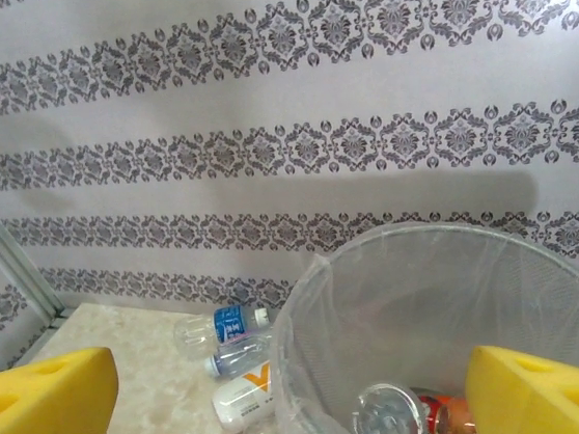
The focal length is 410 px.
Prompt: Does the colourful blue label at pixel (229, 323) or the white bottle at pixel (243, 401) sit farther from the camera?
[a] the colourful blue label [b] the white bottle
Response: [a]

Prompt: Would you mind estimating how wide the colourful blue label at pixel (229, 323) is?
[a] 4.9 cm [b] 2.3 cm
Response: [a]

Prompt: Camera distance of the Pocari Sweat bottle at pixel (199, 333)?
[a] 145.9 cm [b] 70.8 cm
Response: [b]

